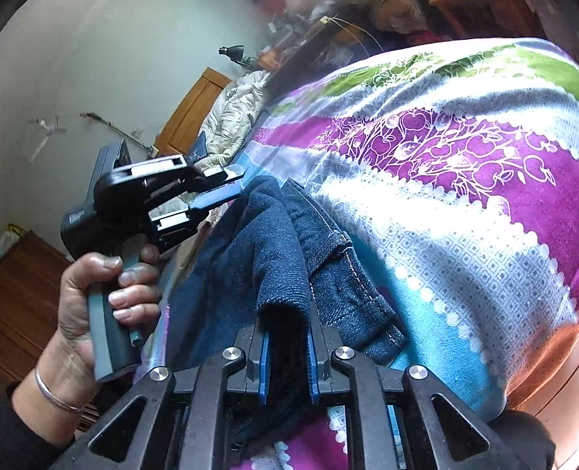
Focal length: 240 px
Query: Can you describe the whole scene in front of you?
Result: I see a bed covered with a colorful patterned bedspread in purple, white, blue and green. A dark navy garment lies bunched up on it in front of my gripper. On the left a person's hand holds a dark handle, and there is a wooden headboard in the background.
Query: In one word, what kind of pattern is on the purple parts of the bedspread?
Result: Floral
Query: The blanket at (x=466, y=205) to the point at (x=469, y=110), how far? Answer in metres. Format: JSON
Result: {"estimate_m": 0.083}
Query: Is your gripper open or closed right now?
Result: It is partly closed, with dark fabric between its fingers.
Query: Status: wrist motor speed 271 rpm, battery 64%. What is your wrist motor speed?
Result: 271 rpm
